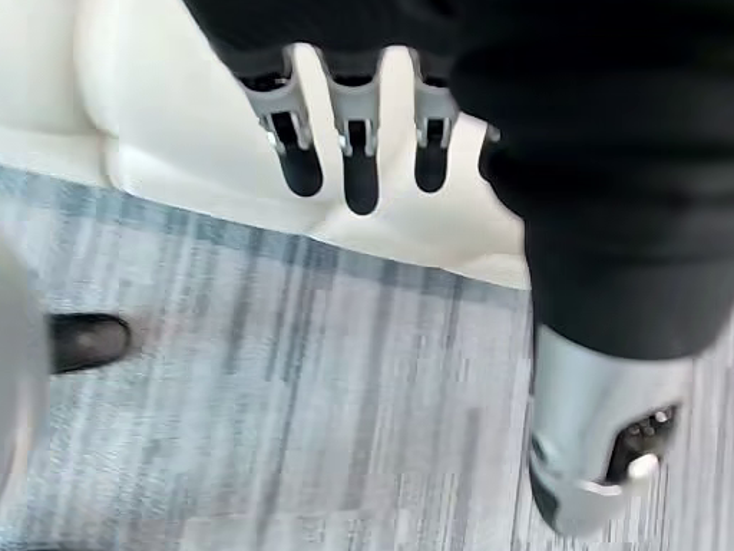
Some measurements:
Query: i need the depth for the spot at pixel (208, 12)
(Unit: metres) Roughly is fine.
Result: ~0.07 m
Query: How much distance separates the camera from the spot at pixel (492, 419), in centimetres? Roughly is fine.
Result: ~77 cm
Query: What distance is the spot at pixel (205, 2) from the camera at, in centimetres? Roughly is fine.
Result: ~7 cm
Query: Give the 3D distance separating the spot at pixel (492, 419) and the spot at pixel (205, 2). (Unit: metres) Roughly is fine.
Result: ~0.80 m
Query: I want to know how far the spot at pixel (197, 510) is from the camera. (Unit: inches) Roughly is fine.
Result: ~23 in
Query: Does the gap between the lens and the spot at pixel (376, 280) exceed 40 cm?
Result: yes
